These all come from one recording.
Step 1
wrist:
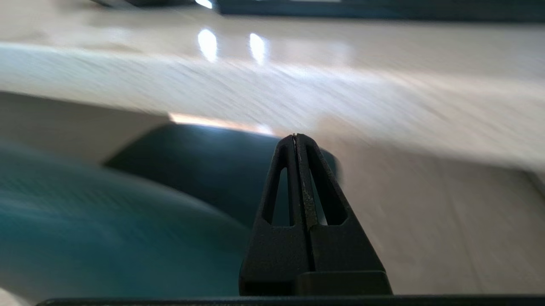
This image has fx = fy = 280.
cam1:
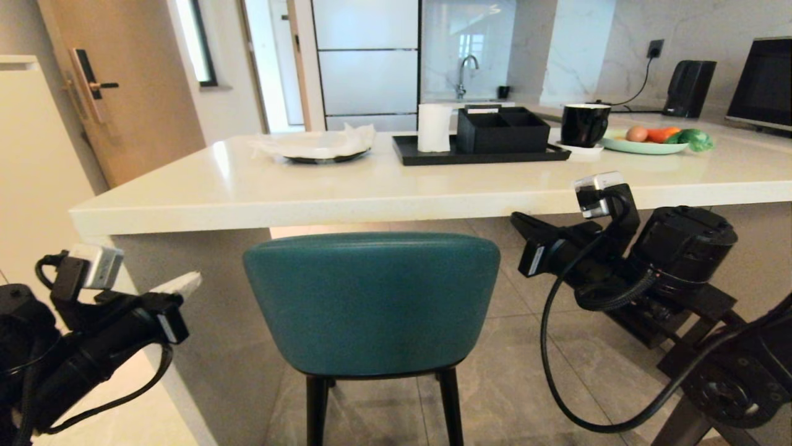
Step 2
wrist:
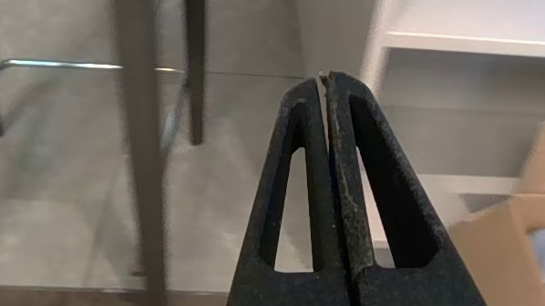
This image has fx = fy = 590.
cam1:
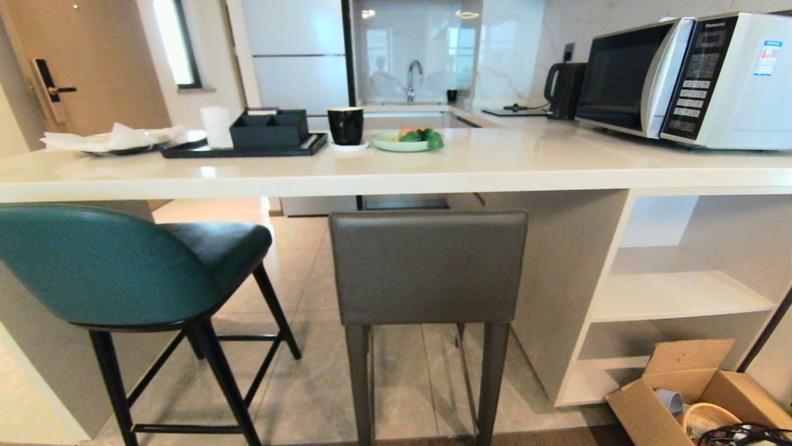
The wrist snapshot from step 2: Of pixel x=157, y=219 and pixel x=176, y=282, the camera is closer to pixel x=157, y=219.
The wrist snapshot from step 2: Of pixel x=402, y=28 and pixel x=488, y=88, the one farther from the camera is pixel x=488, y=88.
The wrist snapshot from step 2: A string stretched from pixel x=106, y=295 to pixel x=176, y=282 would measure eleven centimetres.
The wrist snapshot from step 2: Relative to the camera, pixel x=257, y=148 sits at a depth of one hundred twenty centimetres.
